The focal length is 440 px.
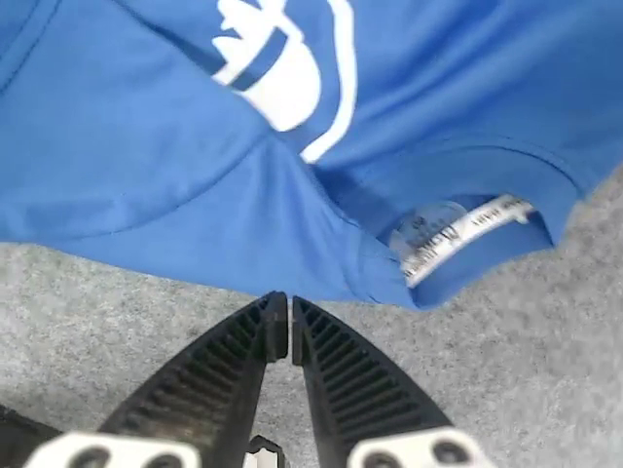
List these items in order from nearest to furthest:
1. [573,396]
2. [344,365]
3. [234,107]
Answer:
[344,365] → [234,107] → [573,396]

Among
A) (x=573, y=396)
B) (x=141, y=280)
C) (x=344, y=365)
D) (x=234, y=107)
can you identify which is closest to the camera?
(x=344, y=365)

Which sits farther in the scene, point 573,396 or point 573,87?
point 573,396

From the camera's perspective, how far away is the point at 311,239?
17.7cm

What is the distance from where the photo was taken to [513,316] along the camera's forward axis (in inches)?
8.57

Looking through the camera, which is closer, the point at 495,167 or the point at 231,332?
the point at 231,332

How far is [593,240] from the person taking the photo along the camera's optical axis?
20.4 centimetres

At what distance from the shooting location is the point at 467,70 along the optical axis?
0.171 meters

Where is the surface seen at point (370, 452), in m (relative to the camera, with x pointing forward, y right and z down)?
(0.075, 0.008, 0.037)

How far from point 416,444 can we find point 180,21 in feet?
0.528

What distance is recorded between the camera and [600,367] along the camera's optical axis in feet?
0.758

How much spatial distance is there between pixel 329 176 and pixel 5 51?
0.439 feet

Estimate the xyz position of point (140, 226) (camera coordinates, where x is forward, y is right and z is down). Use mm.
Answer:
(186, -76, -3)

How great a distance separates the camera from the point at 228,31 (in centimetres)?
16.7

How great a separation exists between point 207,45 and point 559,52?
0.442ft

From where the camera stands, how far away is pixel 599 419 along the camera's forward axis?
0.805 feet

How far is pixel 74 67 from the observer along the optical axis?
170 mm

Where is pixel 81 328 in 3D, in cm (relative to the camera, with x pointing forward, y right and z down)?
(21.5, -11.7, 4.6)

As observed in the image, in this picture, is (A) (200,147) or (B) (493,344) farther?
(B) (493,344)

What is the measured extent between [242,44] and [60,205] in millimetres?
100

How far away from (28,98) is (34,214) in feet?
0.153

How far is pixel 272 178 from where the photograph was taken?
0.572 feet

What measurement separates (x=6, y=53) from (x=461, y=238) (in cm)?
19.8
